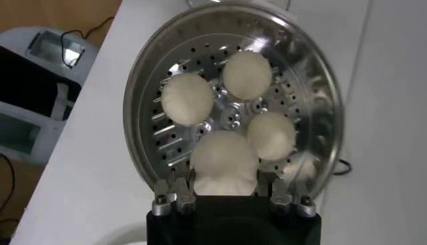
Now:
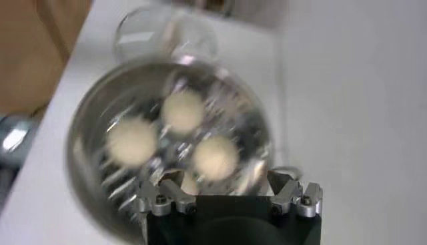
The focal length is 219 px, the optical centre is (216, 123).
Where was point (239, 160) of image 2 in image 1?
[294, 143]
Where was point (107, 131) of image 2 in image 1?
[163, 82]
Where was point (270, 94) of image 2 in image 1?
[340, 68]
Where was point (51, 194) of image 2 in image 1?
[99, 126]
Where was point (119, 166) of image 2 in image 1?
[168, 120]
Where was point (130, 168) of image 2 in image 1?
[180, 126]
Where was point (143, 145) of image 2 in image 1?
[198, 105]
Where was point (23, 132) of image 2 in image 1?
[78, 53]
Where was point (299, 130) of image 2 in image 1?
[362, 117]
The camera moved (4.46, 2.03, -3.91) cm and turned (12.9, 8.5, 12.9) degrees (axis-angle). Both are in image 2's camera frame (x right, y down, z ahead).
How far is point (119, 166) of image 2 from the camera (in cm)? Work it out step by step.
In image 1: (168, 120)
Lens distortion: small
Corrected for the turn = (168, 120) rotated by (-12.9, -8.5, -12.9) degrees = (137, 186)
Parallax in y = 186 - 166 = 20 px
Pixels from centre = 186 - 123 = 63 px
Depth = (focal length * move down - pixels from centre * move ahead) / parallax = (219 * 2.03 - 63 * (-3.91)) / 20 = (444.57 - (-246.33)) / 20 = 690.9 / 20 = 34.5 cm
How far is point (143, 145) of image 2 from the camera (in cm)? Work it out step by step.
In image 1: (198, 105)
Lens distortion: small
Corrected for the turn = (198, 105) rotated by (-12.9, -8.5, -12.9) degrees = (166, 163)
Parallax in x = 166 - 143 = 23 px
Pixels from centre = 166 - 216 = -50 px
Depth = (focal length * move right - pixels from centre * move ahead) / parallax = (219 * 4.46 - (-50) * (-3.91)) / 23 = (976.74 - 195.5) / 23 = 781.24 / 23 = 34.0 cm
